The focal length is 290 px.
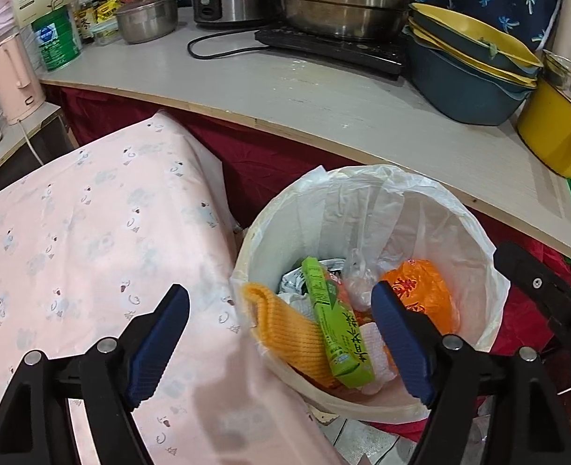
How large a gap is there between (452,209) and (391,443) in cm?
84.9

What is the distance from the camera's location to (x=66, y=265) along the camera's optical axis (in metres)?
0.245

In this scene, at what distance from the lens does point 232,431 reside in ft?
0.562

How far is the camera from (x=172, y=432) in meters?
0.167

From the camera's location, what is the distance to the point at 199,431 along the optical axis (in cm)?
16.9

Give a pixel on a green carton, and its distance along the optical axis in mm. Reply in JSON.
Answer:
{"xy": [336, 327], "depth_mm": 270}

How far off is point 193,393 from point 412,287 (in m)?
0.254

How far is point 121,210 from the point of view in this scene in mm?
285

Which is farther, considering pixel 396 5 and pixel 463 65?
pixel 396 5

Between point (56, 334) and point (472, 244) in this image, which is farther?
point (472, 244)

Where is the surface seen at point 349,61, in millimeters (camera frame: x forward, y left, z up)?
(418, -111, 286)

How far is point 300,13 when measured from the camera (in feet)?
1.318

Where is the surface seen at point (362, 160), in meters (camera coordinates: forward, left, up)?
(0.308, -0.087, 0.080)

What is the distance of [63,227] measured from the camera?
0.272m

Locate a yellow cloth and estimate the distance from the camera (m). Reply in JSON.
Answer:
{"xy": [287, 325], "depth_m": 0.205}

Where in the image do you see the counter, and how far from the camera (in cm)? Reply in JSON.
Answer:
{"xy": [324, 95], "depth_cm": 37.3}

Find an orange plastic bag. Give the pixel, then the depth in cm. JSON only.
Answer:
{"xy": [420, 294], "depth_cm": 29.6}

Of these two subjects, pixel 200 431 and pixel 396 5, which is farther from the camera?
pixel 396 5

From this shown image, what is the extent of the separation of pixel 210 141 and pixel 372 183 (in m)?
0.386

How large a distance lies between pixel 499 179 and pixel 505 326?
1.480 feet

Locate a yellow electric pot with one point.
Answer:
[568,123]

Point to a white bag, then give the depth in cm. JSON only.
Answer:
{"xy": [376, 194], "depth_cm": 31.1}

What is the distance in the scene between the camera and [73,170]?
1.070 feet
